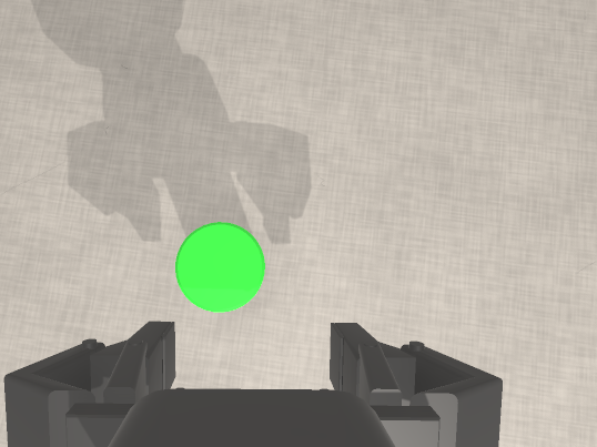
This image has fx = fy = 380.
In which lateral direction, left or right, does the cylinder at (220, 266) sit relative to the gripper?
left
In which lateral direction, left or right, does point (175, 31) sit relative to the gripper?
left
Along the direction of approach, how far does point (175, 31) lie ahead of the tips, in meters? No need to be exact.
0.12 meters
